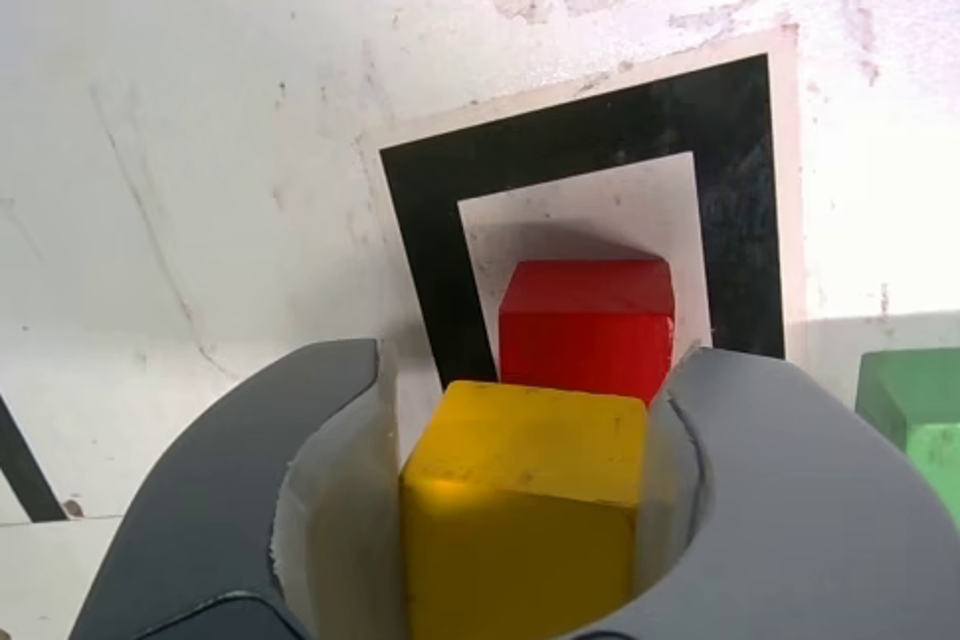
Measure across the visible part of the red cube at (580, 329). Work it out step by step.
Real size ≈ 4.0 cm
Opposite edges: (497, 329), (673, 329)
Size in the image = 673 - 497 = 176 px
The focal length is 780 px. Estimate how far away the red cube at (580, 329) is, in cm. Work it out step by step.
Distance = focal length * real size / size in the image = 780 * 4.0 / 176 = 17.7 cm
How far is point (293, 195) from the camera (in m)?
0.224
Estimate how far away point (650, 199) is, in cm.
20.0
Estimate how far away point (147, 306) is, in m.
0.255
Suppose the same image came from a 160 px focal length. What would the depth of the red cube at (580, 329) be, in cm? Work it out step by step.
Distance = focal length * real size / size in the image = 160 * 4.0 / 176 = 3.6 cm
